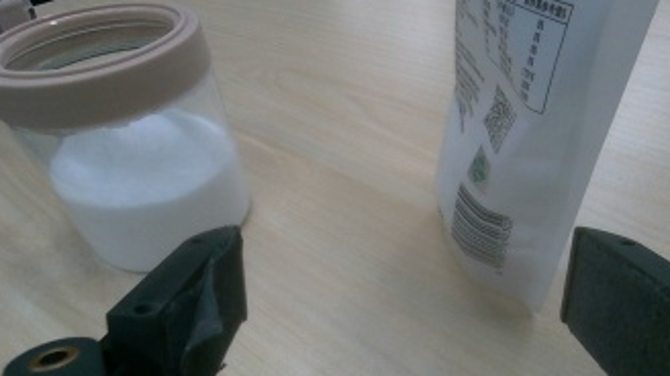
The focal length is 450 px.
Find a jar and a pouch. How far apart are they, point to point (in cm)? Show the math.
Jar: pixel (119, 137), depth ≈ 15.3 cm
Pouch: pixel (534, 107), depth ≈ 11.8 cm
Difference in the image plane ≈ 13.0 cm
Depth difference = 15.3 - 11.8 = 3.5 cm
Distance = √(difference in the image plane² + depth difference²) = √(13.0² + 3.5²) = 13.5 cm
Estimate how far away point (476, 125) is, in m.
0.155
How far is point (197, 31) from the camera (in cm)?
16.3
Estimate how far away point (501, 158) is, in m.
0.136
